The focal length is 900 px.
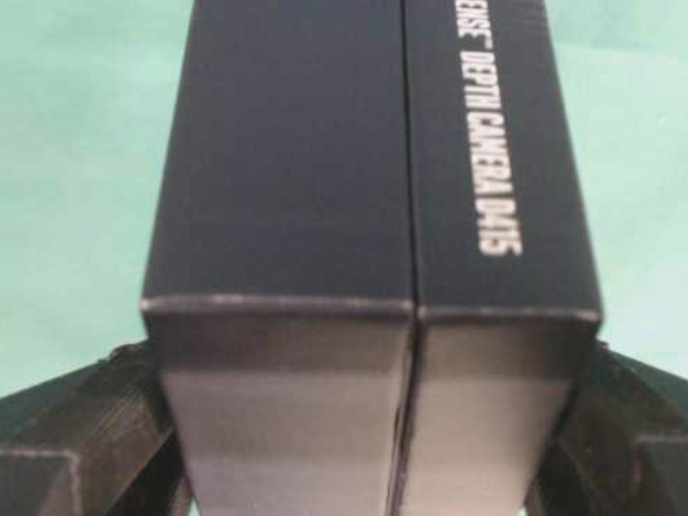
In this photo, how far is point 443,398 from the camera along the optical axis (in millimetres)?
100

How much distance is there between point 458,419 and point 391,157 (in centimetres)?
3.1

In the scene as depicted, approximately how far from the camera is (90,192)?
0.325m

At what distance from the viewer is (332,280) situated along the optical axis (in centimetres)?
8.8

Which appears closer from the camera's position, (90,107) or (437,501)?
(437,501)

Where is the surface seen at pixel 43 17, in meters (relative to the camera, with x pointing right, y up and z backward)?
(-0.098, 0.079, -0.301)

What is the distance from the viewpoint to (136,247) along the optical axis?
0.334m

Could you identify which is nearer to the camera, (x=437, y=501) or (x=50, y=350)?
(x=437, y=501)

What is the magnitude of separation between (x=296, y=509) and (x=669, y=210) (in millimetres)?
255

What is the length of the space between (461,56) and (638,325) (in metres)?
0.270

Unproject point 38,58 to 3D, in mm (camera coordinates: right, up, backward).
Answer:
(-102, 66, -306)

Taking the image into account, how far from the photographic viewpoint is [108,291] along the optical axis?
34.1 centimetres

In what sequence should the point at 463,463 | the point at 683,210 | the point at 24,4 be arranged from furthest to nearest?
the point at 683,210 > the point at 24,4 > the point at 463,463

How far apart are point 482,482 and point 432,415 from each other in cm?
2.1

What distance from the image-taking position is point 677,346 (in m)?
0.362

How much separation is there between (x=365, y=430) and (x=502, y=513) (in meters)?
0.033

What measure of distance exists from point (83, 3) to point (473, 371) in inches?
9.71

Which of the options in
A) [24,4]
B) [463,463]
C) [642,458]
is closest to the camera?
[642,458]

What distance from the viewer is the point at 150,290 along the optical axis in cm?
8.7

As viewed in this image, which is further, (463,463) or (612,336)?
(612,336)

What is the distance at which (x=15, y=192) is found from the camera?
323 millimetres

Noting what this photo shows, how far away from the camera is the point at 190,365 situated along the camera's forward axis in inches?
3.71

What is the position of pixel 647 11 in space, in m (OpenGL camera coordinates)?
(0.104, 0.084, -0.310)
